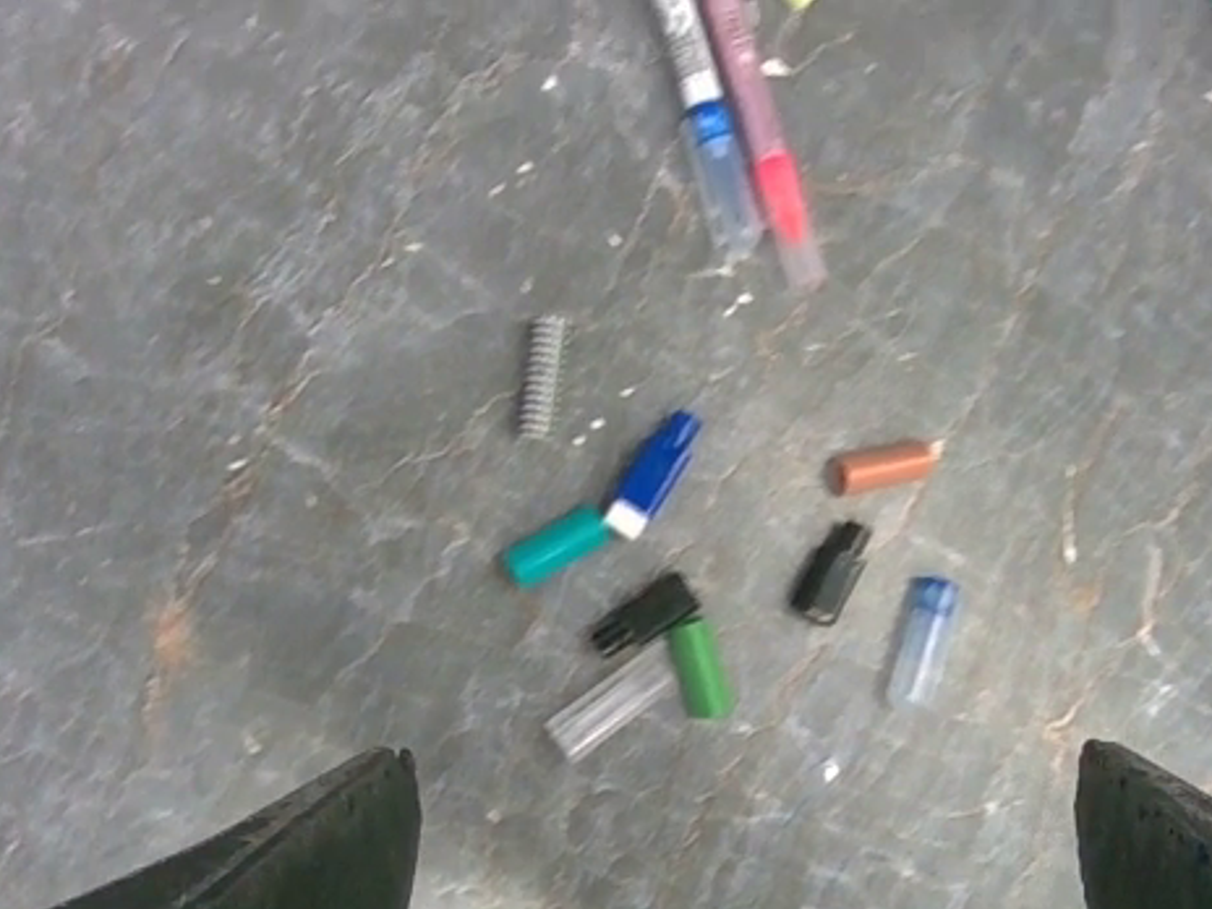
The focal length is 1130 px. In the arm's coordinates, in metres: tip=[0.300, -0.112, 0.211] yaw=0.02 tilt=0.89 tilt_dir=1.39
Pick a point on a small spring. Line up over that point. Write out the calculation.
Small spring: pixel (549, 330)
Going straight down, the gripper lands at: (600, 678)
Gap right in the image ≈ -0.014 m
Gap up in the image ≈ 0.102 m
Image right, in the arm's axes = (cos(yaw), sin(yaw)) = (cos(0.02), sin(0.02)) = (1.000, 0.020)
Image up, in the arm's axes = (-sin(yaw), cos(yaw)) = (-0.020, 1.000)
Move = gap right * image right + gap up * image up = -0.014 * (1.000, 0.020) + 0.102 * (-0.020, 1.000) = (-0.016, 0.102) m
New position = tip + move = (0.300, -0.112) + (-0.016, 0.102) = (0.284, -0.010) m
Distance to move = sqrt((-0.016)^2 + 0.102^2) = 0.103 m
Lined up before the move (within 0.02 m)? 0.103 >= 0.02, so no
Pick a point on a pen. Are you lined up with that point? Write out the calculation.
Pen: pixel (782, 186)
Going straight down, the gripper lands at: (600, 678)
Gap right in the image ≈ 0.056 m
Gap up in the image ≈ 0.149 m
Image right, in the arm's axes = (cos(yaw), sin(yaw)) = (cos(0.02), sin(0.02)) = (1.000, 0.020)
Image up, in the arm's axes = (-sin(yaw), cos(yaw)) = (-0.020, 1.000)
Move = gap right * image right + gap up * image up = 0.056 * (1.000, 0.020) + 0.149 * (-0.020, 1.000) = (0.053, 0.150) m
New position = tip + move = (0.300, -0.112) + (0.053, 0.150) = (0.353, 0.038) m
Distance to move = sqrt(0.053^2 + 0.150^2) = 0.159 m
Lined up (within 0.02 m)? 0.159 >= 0.02, so no
